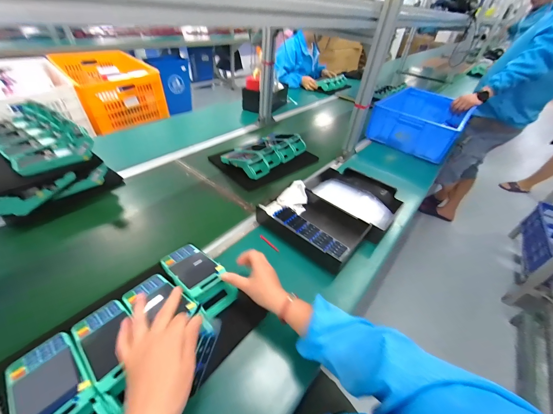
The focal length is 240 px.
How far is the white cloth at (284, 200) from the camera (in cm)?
67.6
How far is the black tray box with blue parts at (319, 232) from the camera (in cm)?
64.3
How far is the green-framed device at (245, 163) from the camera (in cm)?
83.4
